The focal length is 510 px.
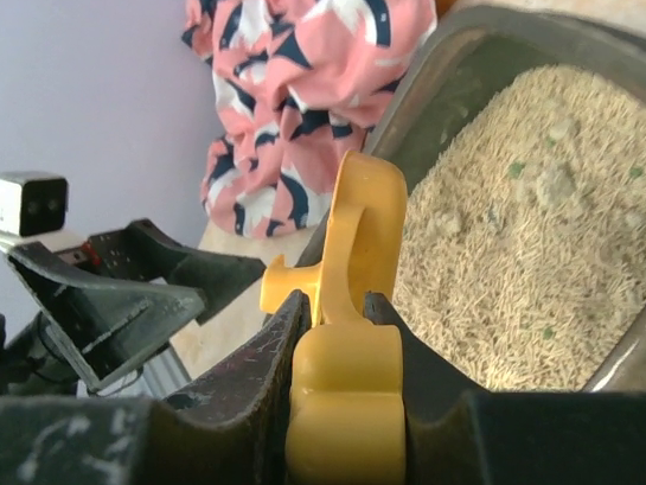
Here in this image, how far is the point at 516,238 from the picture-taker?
0.34m

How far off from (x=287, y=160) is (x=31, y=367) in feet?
0.92

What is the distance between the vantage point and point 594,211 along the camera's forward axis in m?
0.30

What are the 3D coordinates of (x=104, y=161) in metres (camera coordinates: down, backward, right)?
(-0.107, -0.693, -0.287)

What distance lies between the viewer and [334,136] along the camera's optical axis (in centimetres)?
49.4

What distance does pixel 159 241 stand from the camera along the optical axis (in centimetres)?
41.2

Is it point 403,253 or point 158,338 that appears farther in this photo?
point 403,253

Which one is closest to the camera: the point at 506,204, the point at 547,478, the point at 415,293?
the point at 547,478

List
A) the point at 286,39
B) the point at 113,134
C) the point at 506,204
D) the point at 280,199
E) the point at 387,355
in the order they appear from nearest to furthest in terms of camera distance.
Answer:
the point at 387,355 → the point at 506,204 → the point at 286,39 → the point at 280,199 → the point at 113,134

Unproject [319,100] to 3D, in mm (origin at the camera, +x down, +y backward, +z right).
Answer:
(-128, -460, -3)

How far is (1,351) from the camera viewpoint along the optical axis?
1.209 ft

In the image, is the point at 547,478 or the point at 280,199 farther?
the point at 280,199

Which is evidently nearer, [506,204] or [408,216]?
[506,204]

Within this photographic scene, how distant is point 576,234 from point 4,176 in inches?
14.68

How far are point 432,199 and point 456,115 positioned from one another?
0.223ft

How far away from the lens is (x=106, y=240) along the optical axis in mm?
394

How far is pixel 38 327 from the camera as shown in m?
0.37

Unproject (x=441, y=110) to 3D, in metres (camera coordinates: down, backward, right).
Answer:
(-0.099, -0.379, 0.089)

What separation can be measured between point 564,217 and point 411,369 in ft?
0.88

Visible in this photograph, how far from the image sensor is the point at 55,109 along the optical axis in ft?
2.11

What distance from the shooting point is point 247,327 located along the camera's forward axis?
60.3 centimetres

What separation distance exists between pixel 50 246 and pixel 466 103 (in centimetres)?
31.3

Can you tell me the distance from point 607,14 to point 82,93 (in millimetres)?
587
